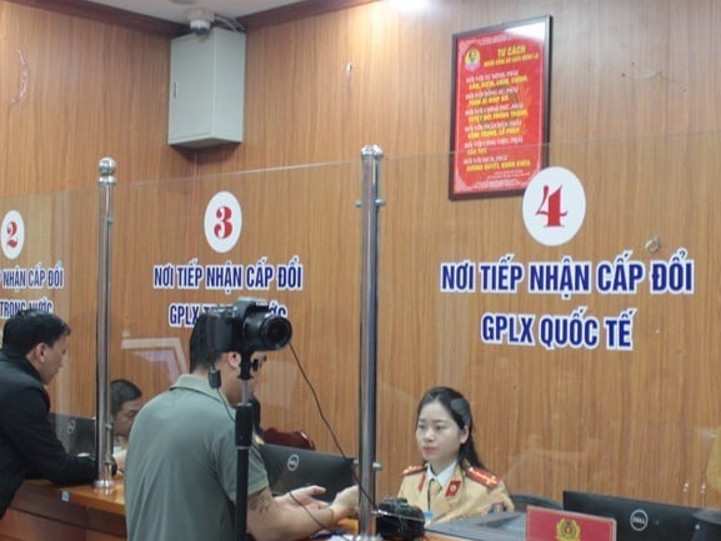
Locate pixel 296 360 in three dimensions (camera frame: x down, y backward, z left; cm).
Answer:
(24, -296, 17)

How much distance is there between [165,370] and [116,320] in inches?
9.3

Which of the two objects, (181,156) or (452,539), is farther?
(181,156)

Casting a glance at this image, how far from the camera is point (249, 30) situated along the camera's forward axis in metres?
5.81

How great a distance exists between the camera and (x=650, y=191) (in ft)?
7.03

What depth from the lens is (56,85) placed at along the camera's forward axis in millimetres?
5497

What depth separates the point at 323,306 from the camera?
288 cm

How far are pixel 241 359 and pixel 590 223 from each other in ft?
2.56

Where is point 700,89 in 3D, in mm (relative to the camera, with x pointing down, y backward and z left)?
(-665, -3987, -1247)

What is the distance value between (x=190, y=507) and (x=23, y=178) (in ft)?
11.3

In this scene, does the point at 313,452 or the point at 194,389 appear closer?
the point at 194,389

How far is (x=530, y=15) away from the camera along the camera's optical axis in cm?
454

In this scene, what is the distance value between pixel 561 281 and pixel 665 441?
1.27 ft

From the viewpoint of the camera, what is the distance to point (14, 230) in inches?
152

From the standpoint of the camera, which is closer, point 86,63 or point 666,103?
point 666,103

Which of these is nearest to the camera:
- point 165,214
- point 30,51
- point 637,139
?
point 637,139

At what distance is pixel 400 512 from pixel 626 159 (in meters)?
0.97

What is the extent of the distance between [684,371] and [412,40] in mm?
3198

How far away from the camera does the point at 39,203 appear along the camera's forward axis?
380cm

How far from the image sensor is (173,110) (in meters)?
5.92

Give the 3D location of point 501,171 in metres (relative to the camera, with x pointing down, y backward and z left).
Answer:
(-0.37, -4.08, -0.53)

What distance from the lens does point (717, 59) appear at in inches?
155

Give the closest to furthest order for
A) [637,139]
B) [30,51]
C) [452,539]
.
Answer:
[637,139]
[452,539]
[30,51]
